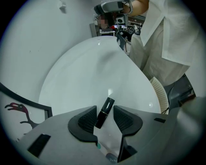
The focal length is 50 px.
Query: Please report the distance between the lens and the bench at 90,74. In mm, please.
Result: I'd say 187 mm.
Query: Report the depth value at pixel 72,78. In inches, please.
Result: Depth: 7.3 in.
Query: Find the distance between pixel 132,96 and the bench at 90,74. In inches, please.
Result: Best guess: 6.6 in.
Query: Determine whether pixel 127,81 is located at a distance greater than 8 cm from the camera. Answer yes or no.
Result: Yes
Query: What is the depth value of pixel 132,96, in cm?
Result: 13.2 cm from the camera.
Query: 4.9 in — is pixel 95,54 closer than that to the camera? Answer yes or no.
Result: No
